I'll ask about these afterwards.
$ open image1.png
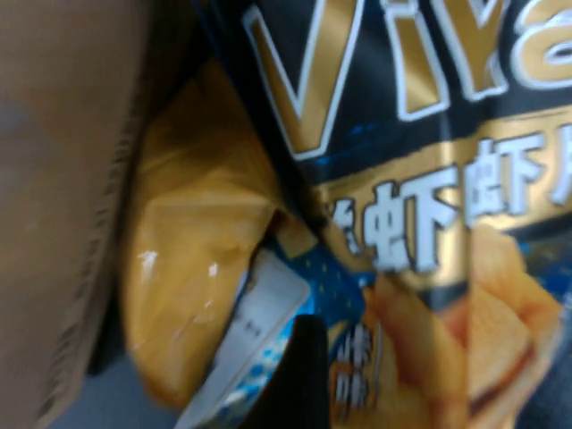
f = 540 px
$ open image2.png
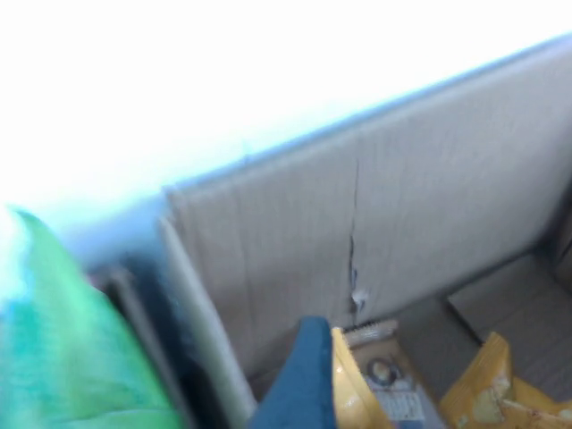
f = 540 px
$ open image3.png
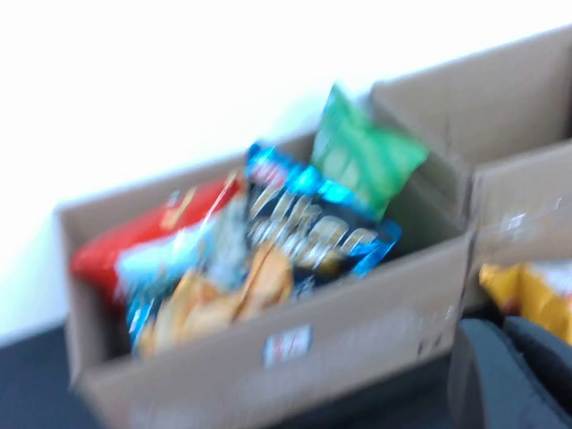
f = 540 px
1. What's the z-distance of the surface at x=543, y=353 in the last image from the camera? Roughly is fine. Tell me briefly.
Close to 94 millimetres.
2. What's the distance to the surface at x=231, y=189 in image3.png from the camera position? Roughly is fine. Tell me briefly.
About 432 millimetres.
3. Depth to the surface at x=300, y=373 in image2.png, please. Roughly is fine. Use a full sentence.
The camera is 86 millimetres from the surface at x=300, y=373 in image2.png.
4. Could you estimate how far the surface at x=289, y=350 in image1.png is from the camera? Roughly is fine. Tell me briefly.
96 millimetres, roughly.
